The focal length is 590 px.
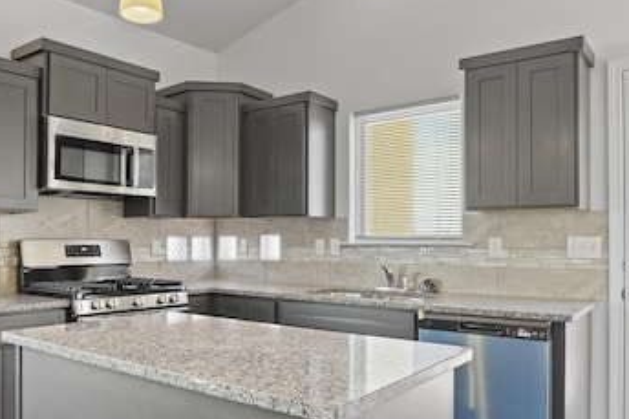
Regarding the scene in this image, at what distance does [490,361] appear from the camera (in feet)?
9.46

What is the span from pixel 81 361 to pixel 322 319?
6.77ft

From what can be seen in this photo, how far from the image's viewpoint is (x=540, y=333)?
9.06 feet

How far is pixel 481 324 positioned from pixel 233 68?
11.0ft

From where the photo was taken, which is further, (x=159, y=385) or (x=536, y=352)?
(x=536, y=352)

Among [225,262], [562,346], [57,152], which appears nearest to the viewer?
[562,346]

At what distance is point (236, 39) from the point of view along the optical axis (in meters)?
5.22

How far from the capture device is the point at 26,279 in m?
3.67

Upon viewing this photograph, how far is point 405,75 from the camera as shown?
13.8 ft

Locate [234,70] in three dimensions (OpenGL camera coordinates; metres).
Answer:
(-0.70, 1.21, -5.25)

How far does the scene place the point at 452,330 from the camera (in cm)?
302

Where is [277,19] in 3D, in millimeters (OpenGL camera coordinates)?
(-313, 1554, -4972)

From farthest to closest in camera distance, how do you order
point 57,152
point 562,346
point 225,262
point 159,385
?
point 225,262 > point 57,152 > point 562,346 > point 159,385

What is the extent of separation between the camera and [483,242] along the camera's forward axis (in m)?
3.73

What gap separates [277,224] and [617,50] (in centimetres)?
269

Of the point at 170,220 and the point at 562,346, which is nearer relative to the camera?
the point at 562,346

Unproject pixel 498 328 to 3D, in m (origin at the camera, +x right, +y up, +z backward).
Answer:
(0.90, -0.59, -2.88)

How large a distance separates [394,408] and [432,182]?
9.24ft

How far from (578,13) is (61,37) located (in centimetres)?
332

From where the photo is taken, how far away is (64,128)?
141 inches

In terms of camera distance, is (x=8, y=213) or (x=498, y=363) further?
(x=8, y=213)

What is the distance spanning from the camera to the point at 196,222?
503 centimetres

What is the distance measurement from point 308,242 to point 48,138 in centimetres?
203
